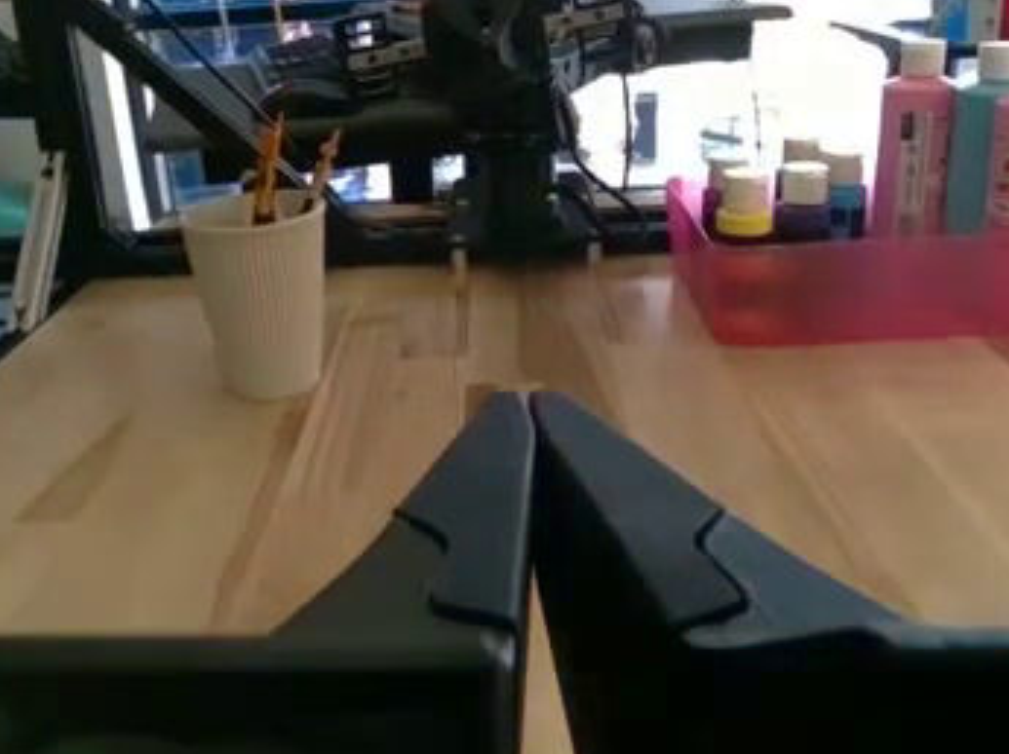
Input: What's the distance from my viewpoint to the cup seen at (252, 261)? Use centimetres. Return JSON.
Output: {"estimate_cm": 52}
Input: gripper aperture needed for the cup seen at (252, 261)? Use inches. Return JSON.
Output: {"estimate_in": 3}
